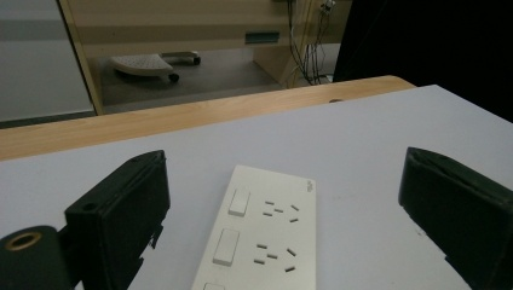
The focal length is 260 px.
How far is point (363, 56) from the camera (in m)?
1.398
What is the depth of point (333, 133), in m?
0.378
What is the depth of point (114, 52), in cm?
120.7
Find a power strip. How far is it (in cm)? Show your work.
Location: (259, 255)
Edges: (213, 227), (315, 227)
Size in pixels = 315 − 213 = 102 px
Actual size ≈ 8.5 cm
Distance from the camera = focal length × actual size / size in pixels = 260 × 8.5 / 102 = 21.7 cm
